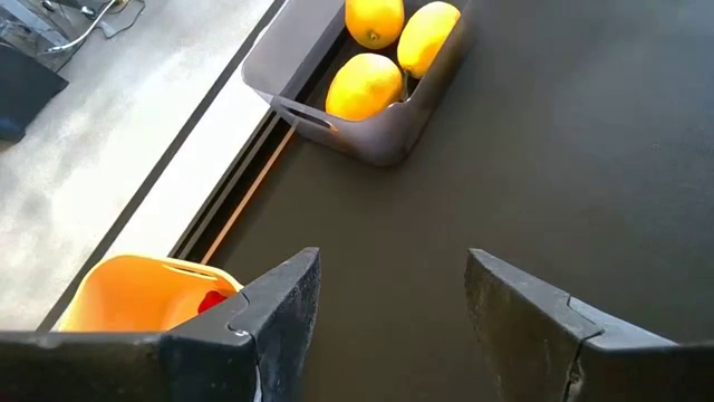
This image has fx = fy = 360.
Input: Out of point 276,354 and point 615,29, which one is the farther away? Reply in plain English.
Output: Point 615,29 is further away.
Input: camera to point 276,250 distance pls
Use centimeters. Roughly is fine. Reply in plain English.
Output: Approximately 31 centimetres.
Input: From where the camera stands, is point 237,21 or point 540,266 closer? Reply in plain English.
Output: Point 540,266.
